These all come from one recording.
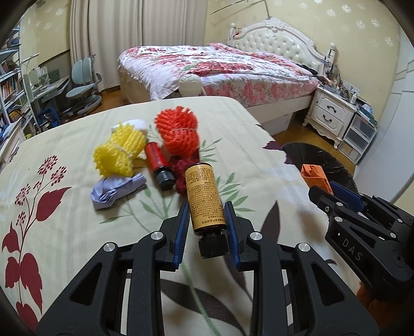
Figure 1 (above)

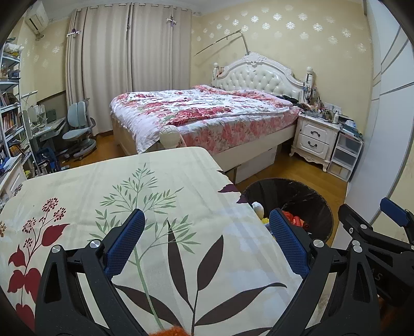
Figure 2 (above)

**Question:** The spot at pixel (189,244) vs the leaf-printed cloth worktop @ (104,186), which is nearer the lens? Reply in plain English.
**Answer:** That's the spot at pixel (189,244).

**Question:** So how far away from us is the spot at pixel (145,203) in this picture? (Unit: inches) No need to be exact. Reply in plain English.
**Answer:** 11in.

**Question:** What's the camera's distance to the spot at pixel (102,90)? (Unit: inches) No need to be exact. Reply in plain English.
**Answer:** It's roughly 82in from the lens.

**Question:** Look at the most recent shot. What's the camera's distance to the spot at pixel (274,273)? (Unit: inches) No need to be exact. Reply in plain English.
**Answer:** Somewhere near 7in.

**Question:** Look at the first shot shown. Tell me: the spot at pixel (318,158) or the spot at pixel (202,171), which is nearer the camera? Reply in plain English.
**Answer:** Pretty sure it's the spot at pixel (202,171).

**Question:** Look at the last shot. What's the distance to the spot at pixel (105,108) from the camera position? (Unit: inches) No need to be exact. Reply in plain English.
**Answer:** It's roughly 89in from the lens.

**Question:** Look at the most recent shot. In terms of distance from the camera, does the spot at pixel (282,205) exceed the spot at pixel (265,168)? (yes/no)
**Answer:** No.

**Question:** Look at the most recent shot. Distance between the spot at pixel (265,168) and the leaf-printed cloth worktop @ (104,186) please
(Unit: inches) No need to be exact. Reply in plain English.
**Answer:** Roughly 61in in a straight line.

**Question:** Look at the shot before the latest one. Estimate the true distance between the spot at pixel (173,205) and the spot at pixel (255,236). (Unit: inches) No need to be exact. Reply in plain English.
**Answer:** Looks like 5in.

